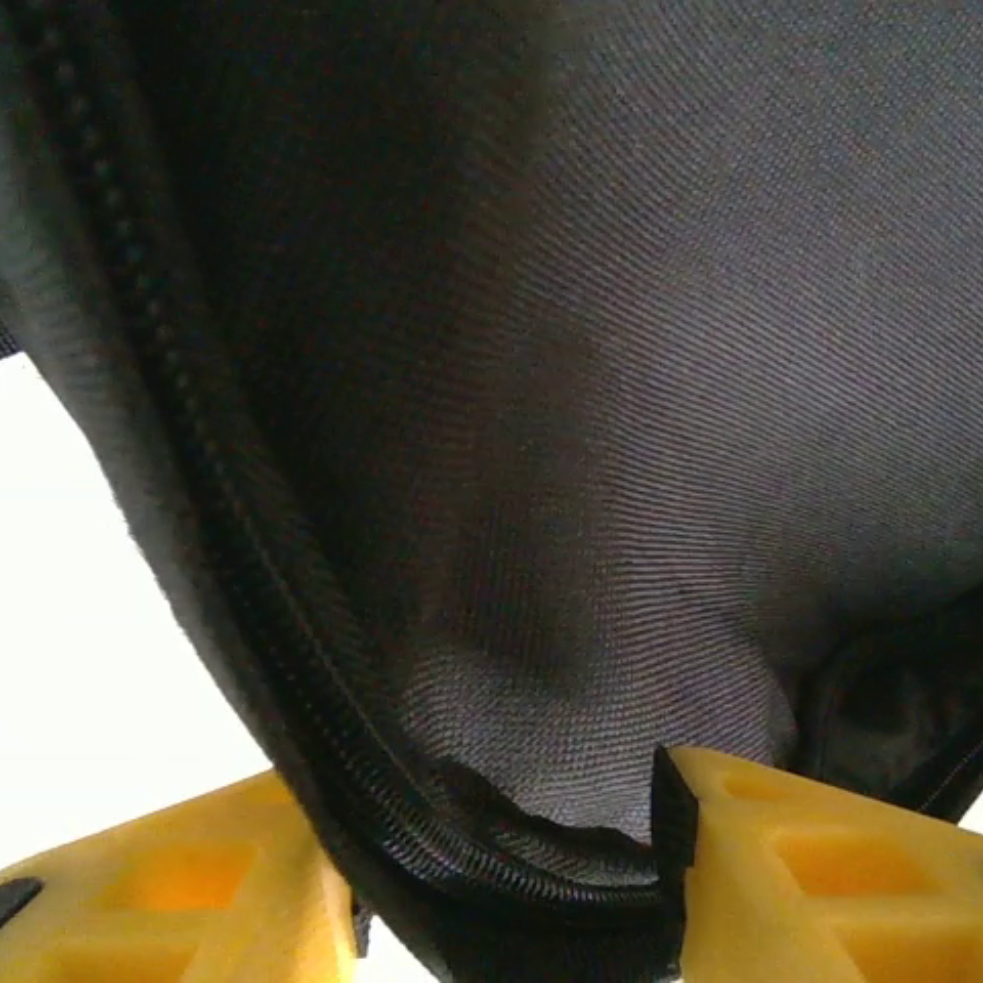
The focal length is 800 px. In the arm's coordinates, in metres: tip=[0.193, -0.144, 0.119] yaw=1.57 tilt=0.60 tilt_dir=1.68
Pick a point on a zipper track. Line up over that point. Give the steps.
Zipper track: at (222, 480)
Where the gripper would land: (240, 498)
Gap right in the image ≈ -0.027 m
Gap up in the image ≈ 0.046 m
Image right, in the arm's axes = (cos(yaw), sin(yaw)) = (cos(1.57), sin(1.57)) = (0.001, 1.000)
Image up, in the arm's axes = (-sin(yaw), cos(yaw)) = (-1.000, 0.001)
Move = gap right * image right + gap up * image up = -0.027 * (0.001, 1.000) + 0.046 * (-1.000, 0.001) = (-0.046, -0.027) m
New position = tip + move = (0.193, -0.144) + (-0.046, -0.027) = (0.147, -0.171) m
Length of the move = sqrt((-0.046)^2 + (-0.027)^2) = 0.053 m
Lined up to begin with (within 0.02 m)? 0.053 >= 0.02, so no
